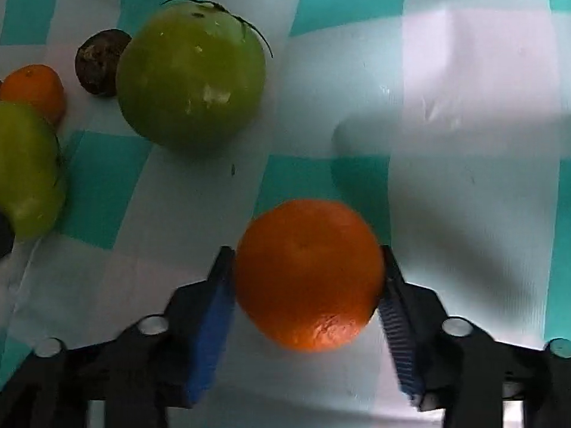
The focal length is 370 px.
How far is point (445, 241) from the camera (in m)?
0.109
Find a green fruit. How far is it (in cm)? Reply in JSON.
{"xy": [5, 160], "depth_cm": 11.3}
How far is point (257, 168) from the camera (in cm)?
15.5
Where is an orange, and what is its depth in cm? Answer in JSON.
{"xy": [307, 267], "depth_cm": 9.5}
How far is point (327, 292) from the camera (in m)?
0.093
